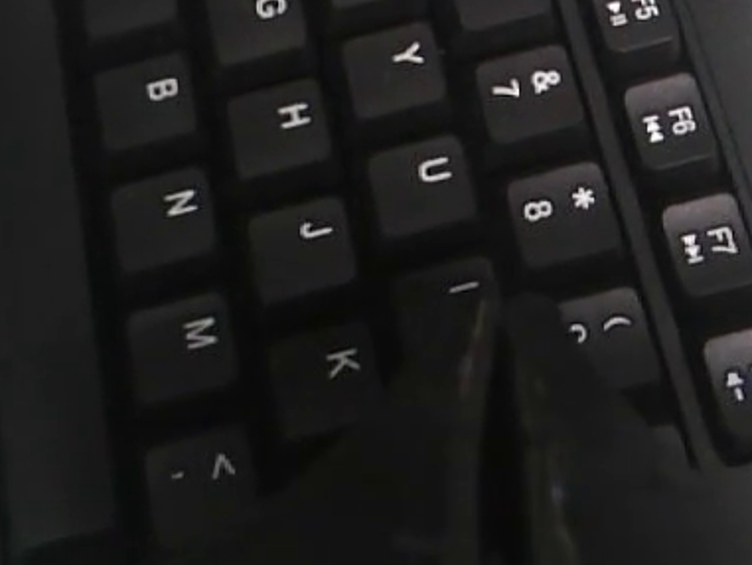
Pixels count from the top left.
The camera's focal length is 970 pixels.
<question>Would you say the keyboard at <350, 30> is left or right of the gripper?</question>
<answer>Left</answer>
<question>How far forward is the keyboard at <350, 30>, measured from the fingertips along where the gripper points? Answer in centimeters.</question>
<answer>5 centimeters</answer>
